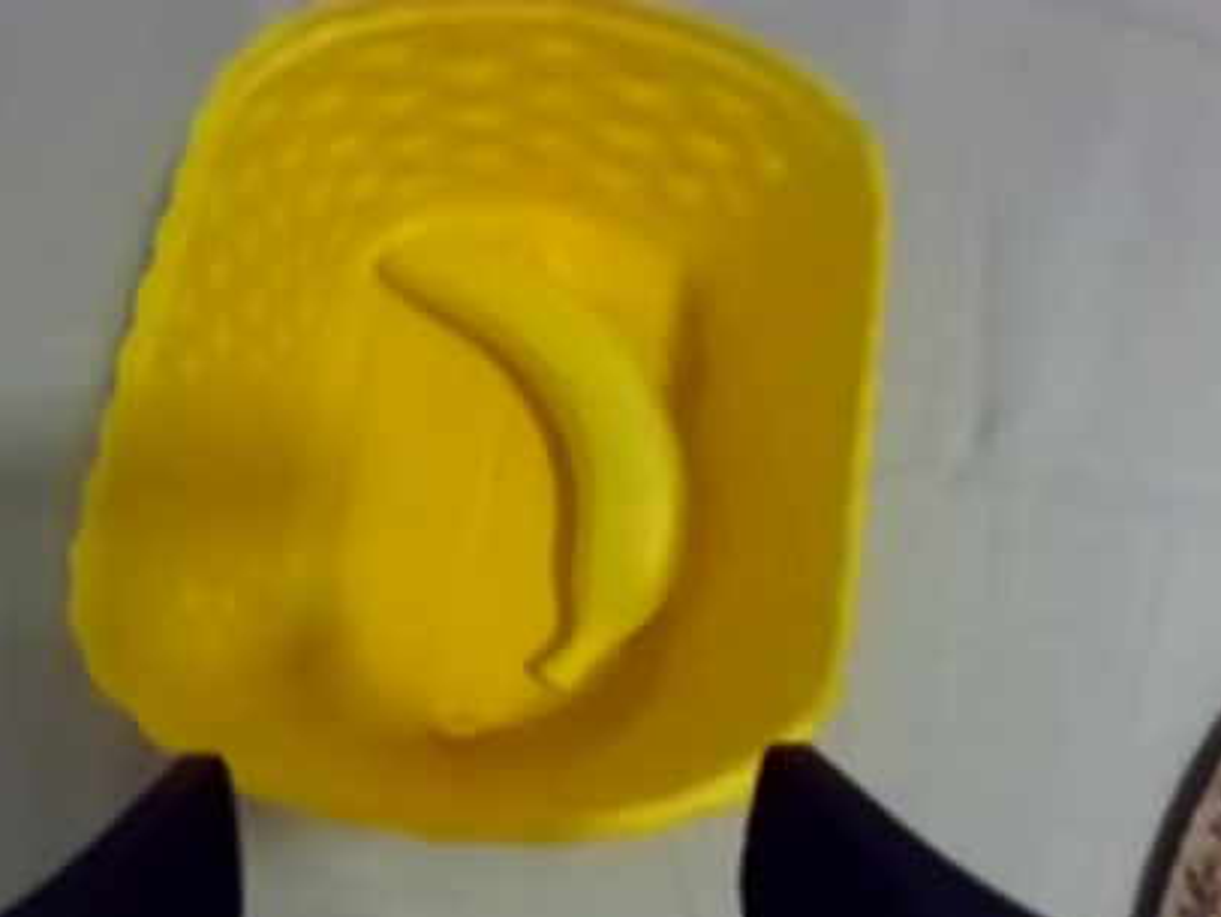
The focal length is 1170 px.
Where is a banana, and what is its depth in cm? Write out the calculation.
Position in the image: (593, 482)
Opposite edges: (492, 255), (633, 636)
Apparent size = √((633 − 492)² + (636 − 255)²) = 406 px
Physical size ≈ 14.3 cm
Distance = focal length × physical size ÷ apparent size = 1170 × 14.3 ÷ 406 = 41.2 cm
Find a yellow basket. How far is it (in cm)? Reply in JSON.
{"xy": [142, 452], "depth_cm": 30.9}
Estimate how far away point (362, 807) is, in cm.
30.9
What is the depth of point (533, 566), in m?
0.399
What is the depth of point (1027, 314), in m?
0.398
